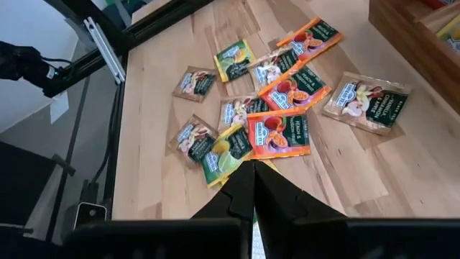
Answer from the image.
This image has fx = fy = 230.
After a 5 inches push forward along its pointing axis, is the end effector still shy of the loose packets at pixel (279,106)?
Answer:
Yes.
What is the lateral distance, with direction, from the gripper tips to the loose packets at pixel (279,106)?
Answer:
Right: 2.0 inches.
